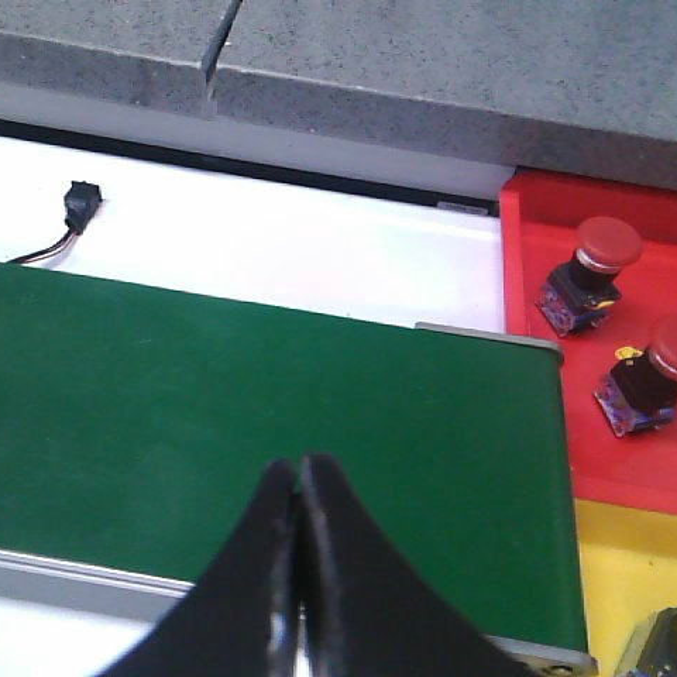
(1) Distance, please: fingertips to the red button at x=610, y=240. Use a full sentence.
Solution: The Euclidean distance from the gripper fingertips to the red button at x=610, y=240 is 34.7 cm.
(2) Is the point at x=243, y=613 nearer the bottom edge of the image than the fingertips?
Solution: Yes.
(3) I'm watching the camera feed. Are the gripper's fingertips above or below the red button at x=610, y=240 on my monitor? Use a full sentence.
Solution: In the photo, the gripper's fingertips are below the red button at x=610, y=240.
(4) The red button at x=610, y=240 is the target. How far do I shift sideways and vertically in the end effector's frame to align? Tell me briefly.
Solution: Go 17.7 cm right and 2.6 cm down.
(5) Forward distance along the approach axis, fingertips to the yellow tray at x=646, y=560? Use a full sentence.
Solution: The forward distance from the fingertips along the gripper's pointing direction to the yellow tray is 20.4 cm.
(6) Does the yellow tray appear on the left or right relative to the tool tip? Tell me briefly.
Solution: The yellow tray is positioned to the gripper's right.
